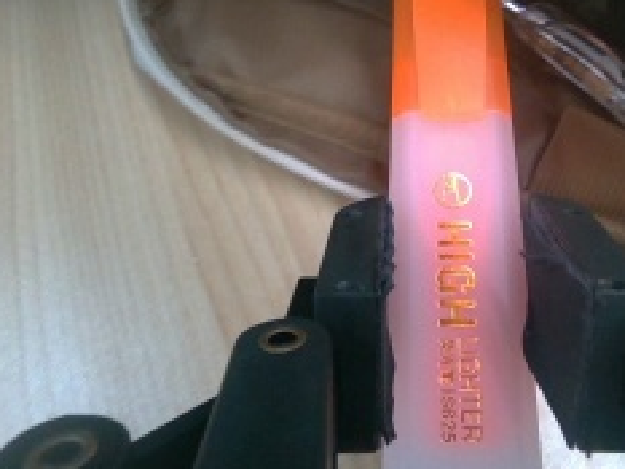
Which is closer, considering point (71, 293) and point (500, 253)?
point (500, 253)

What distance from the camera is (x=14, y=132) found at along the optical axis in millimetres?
177

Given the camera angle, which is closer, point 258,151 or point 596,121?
point 596,121

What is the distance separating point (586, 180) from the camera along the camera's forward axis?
12.8 centimetres

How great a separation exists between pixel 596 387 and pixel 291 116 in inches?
4.22

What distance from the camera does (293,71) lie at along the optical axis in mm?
160

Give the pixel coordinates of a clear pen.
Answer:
[588, 57]

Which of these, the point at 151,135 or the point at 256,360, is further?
the point at 151,135

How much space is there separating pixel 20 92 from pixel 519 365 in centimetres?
16.4

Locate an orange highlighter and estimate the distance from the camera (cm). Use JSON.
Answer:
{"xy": [451, 172], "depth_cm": 9.0}

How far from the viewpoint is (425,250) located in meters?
0.086

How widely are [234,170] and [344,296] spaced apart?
0.314 feet

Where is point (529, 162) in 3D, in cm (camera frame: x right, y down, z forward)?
(5.3, -1.8, 13.7)

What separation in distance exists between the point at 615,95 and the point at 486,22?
1.93 inches

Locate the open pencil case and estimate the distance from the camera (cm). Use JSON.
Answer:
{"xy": [282, 92], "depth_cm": 15.8}

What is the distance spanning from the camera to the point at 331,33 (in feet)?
0.528

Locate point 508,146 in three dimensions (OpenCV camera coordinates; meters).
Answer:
(0.032, -0.014, 0.091)

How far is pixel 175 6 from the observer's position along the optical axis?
173 millimetres

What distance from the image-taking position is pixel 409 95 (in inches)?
3.87

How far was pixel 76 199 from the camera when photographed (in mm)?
165
